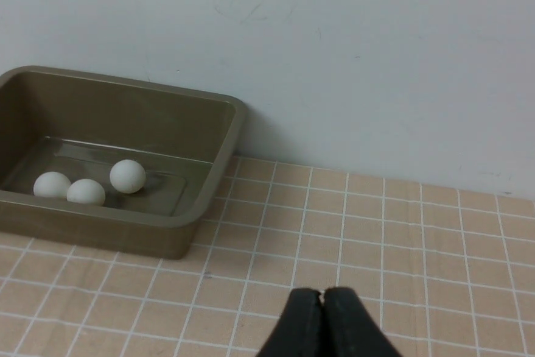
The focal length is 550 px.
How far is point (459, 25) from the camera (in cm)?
57.1
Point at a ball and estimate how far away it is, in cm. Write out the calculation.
Location: (128, 173)
Endpoints: (109, 176), (145, 176)
Span in pixels = 145 - 109 = 36 px
Physical span ≈ 4.0 cm
Depth = focal length * physical span / span in pixels = 550 * 4.0 / 36 = 61.1 cm
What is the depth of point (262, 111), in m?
0.69
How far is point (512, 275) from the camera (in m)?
0.61
